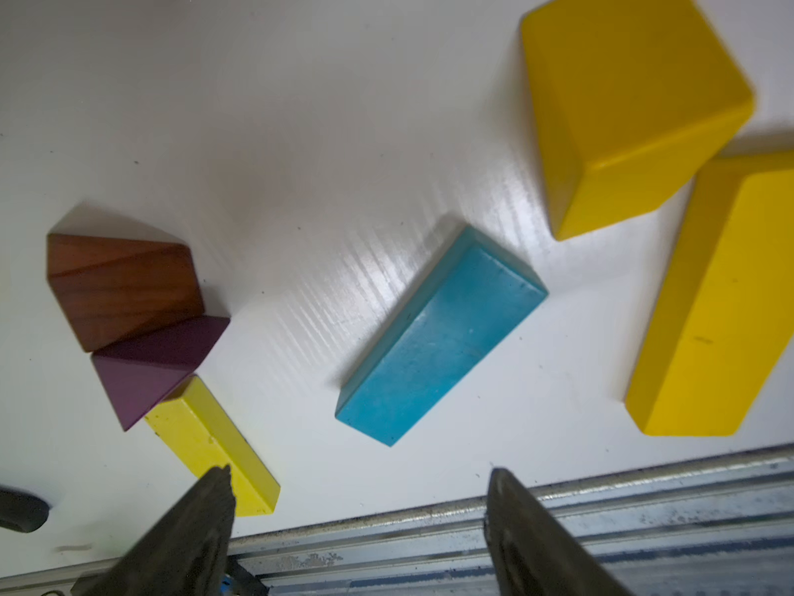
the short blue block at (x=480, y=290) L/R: Right.
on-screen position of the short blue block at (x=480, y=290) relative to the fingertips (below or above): Above.
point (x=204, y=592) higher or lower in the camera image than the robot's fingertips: Lower.
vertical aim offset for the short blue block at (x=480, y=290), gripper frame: 0.043 m up.
